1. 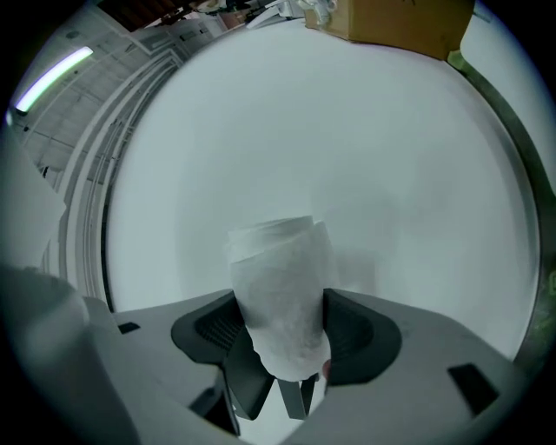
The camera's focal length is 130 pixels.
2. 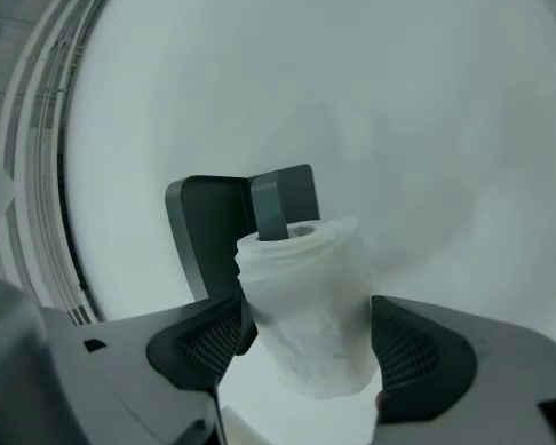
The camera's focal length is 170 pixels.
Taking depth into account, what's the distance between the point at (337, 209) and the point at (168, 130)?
28.2 cm
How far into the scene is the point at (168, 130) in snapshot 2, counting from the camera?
23.7 cm
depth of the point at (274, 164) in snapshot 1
20.8 cm
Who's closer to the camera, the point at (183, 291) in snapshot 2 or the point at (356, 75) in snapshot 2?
the point at (356, 75) in snapshot 2
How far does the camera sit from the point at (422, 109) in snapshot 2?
12.1 cm
